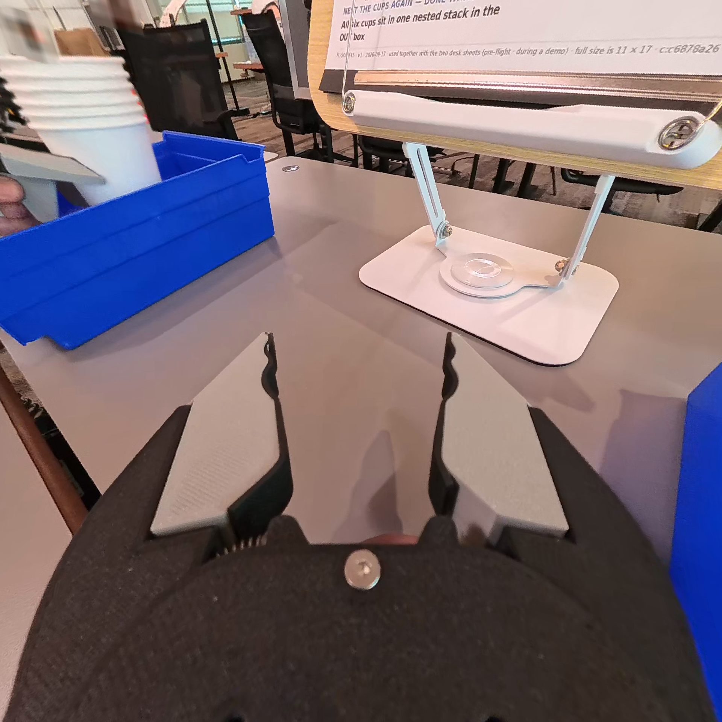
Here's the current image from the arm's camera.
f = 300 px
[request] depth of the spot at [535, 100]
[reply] Somewhere near 16.0cm.
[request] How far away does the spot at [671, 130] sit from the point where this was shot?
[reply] Estimated at 12.7cm.
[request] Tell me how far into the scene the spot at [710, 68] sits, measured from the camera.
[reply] 12.5cm from the camera.
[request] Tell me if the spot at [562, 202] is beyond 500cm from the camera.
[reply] no
